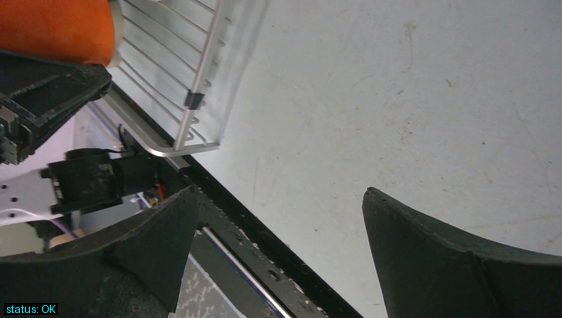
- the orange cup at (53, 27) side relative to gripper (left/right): left
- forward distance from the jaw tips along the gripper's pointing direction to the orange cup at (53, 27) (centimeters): 14.4
